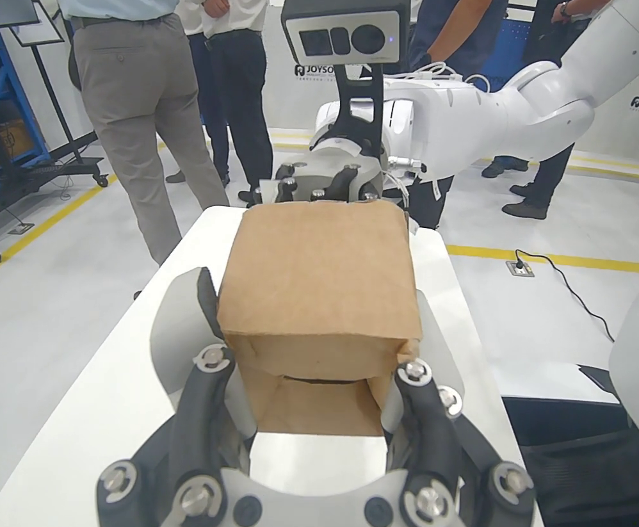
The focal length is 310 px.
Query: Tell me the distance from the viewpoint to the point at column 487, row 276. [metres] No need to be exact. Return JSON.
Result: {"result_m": 1.6}
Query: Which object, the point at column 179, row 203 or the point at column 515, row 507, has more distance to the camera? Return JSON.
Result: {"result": "point at column 179, row 203"}
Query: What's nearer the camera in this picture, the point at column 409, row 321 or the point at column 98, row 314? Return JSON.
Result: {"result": "point at column 409, row 321"}
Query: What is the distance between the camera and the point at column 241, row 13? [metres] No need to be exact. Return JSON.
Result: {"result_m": 1.4}
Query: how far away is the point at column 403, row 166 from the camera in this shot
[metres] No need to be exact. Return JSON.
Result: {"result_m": 0.3}
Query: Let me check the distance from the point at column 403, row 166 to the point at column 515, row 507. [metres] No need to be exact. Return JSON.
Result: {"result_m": 0.3}
